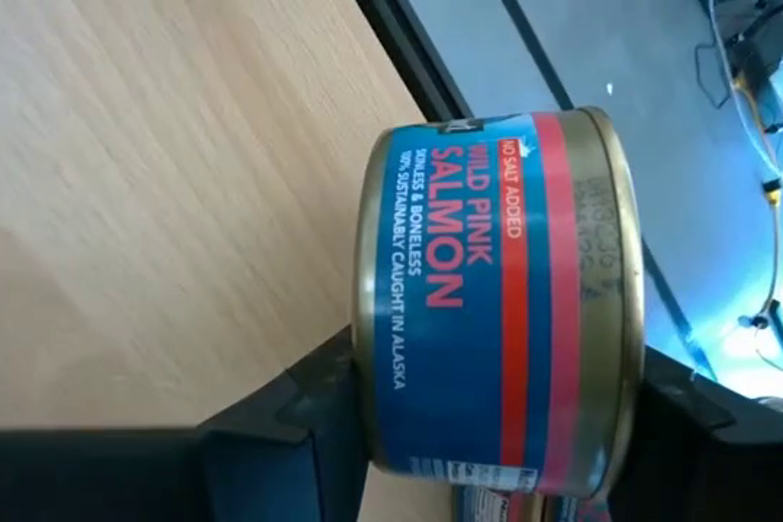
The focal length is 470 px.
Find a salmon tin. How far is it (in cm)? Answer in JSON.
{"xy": [499, 297], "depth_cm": 7.1}
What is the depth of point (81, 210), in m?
0.119
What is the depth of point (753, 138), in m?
2.166
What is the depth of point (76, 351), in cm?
11.5
